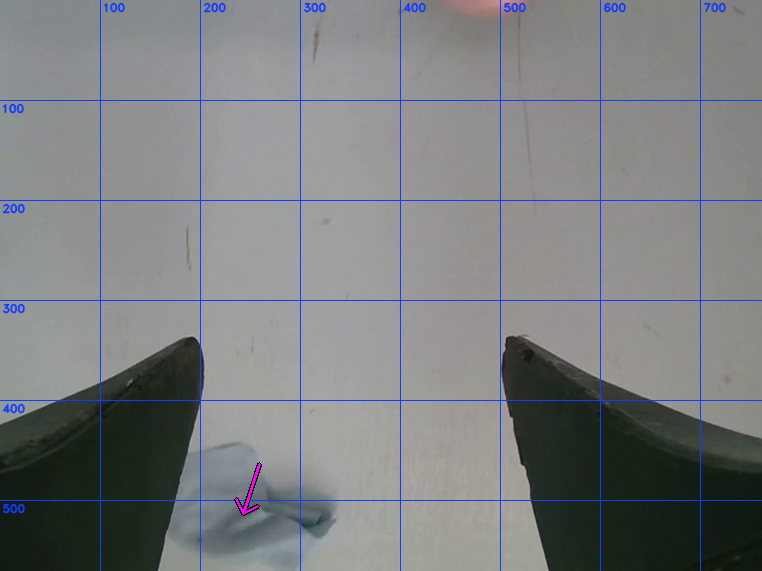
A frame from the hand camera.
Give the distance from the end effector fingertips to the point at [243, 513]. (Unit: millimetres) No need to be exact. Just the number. 229
